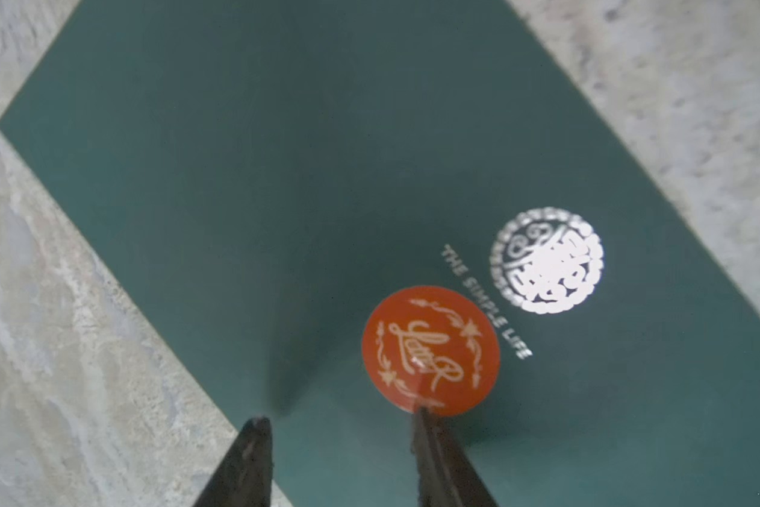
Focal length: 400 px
**Question:** In the eye-in-hand camera, how far vertically is the orange sticker from the gripper's approach line? No need to be exact.
**Answer:** Up by 15 millimeters.

**Question:** Is the dark green envelope located on the left relative to the gripper in this image? Answer yes or no.
**Answer:** Yes.

**Question:** left or right for the orange sticker
**Answer:** Right.

**Question:** How far does the TCP still need to travel forward to reach the level of the orange sticker? No need to be exact.
**Answer:** About 9 millimeters.

**Question:** I need the approach-axis distance from the fingertips to the dark green envelope. No need to be exact.
**Answer:** About 32 millimeters.

